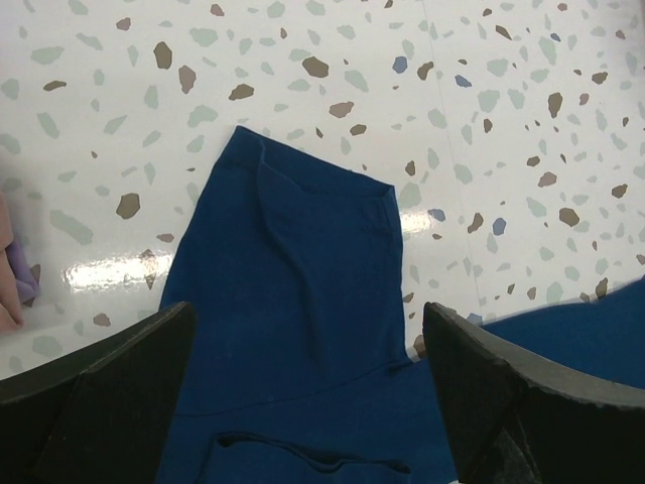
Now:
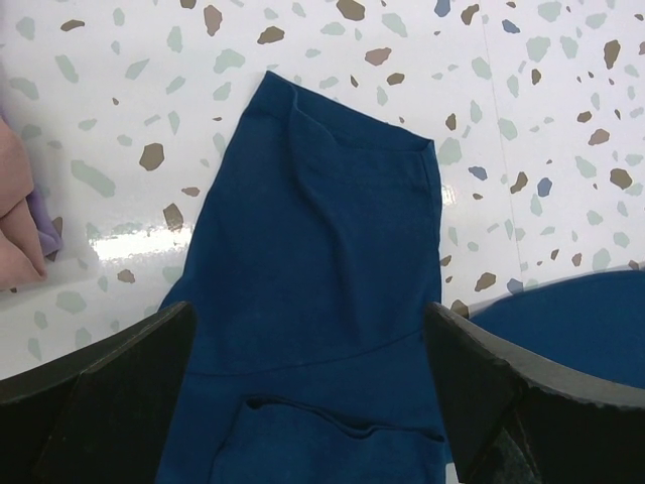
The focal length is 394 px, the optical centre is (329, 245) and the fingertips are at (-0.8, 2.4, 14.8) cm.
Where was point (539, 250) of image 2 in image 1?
[496, 285]
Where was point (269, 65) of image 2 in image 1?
[239, 120]
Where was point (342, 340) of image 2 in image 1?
[310, 376]
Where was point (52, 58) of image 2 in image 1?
[35, 116]
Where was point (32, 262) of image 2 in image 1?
[9, 311]
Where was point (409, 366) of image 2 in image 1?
[375, 400]
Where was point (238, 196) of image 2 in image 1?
[210, 241]
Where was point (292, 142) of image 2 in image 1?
[261, 191]
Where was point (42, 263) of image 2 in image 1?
[19, 312]
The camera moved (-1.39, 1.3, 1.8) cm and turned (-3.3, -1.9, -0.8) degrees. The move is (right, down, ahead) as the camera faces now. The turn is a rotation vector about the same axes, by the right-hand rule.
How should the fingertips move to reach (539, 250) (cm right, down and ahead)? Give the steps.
Same point in image 1: (496, 285)
Lens distortion: small
Without the rotation = (496, 285) rotated by (3.3, 1.9, 0.8) degrees = (510, 265)
Disparity in x = 510 - 539 = -29 px
Pixels from centre = 510 - 329 = 181 px
Depth = (focal length × move right - pixels from centre × move ahead) / disparity = (394 × (-1.39) - 181 × 1.8) / (-29) = (-547.66 - 325.8) / (-29) = -873.46 / (-29) = 30.1 cm
Right of the camera ≈ 16.2 cm
Down from the camera ≈ 0.4 cm
Offset = (right, down, depth) - fingertips = (16.2, 0.4, 30.1) - (-0.8, 2.4, 14.8) = (17.0, -2.0, 15.3) cm
Is that point where the fingertips would close? no
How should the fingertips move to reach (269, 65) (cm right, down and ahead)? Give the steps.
Same point in image 1: (239, 120)
Lens distortion: small
Without the rotation = (239, 120) rotated by (3.3, 1.9, 0.8) degrees = (253, 94)
Disparity in y = 94 - 65 = 29 px
Pixels from centre = 94 - 245 = -151 px
Depth = (focal length × move down - pixels from centre × move ahead) / disparity = (394 × 1.3 - (-151) × 1.8) / 29 = (512.2 - (-271.8)) / 29 = 784 / 29 = 27.0 cm
Right of the camera = (x - centre x) × depth / focal length = (269 - 329) × 27.0 / 394 = -4.1 cm
Down from the camera = (y - centre y) × depth / focal length = (65 - 245) × 27.0 / 394 = -12.3 cm
Offset = (right, down, depth) - fingertips = (-4.1, -12.3, 27.0) - (-0.8, 2.4, 14.8) = (-3.3, -14.7, 12.2) cm
Is that point where the fingertips would close? no
